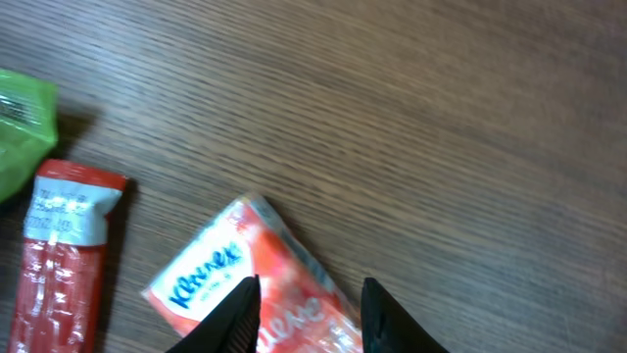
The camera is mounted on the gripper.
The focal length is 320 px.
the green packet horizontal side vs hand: left
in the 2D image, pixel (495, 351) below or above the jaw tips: below
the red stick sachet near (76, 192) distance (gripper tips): 4 inches
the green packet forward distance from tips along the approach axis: 2 inches
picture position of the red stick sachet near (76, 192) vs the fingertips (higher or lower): higher
